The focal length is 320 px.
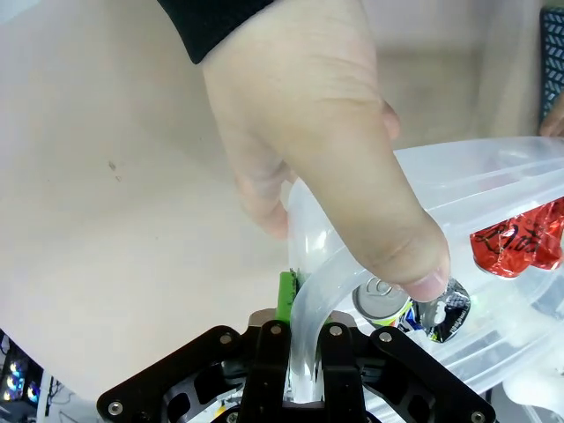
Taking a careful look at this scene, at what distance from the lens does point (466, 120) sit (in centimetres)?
32.6

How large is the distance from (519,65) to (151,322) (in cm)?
59.3

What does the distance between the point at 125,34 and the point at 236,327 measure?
379mm

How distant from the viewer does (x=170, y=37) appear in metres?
0.217

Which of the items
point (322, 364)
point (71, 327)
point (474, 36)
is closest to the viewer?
point (322, 364)

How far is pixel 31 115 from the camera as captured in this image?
8.41 inches

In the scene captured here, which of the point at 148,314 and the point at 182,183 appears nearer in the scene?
the point at 182,183

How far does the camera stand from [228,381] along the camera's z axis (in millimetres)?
106

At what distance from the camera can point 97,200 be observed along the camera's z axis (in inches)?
10.93

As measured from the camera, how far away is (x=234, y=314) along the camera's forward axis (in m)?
0.410

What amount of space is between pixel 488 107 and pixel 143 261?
450 millimetres

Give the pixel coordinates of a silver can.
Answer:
(385, 300)

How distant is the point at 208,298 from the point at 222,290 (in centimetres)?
2.2

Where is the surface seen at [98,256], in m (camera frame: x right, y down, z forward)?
(-0.203, 0.045, 0.312)

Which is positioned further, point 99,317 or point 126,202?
point 99,317

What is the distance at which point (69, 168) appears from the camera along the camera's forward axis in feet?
0.829

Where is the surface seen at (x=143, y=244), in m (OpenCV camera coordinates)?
(-0.148, 0.030, 0.318)

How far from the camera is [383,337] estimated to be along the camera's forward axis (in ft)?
0.352
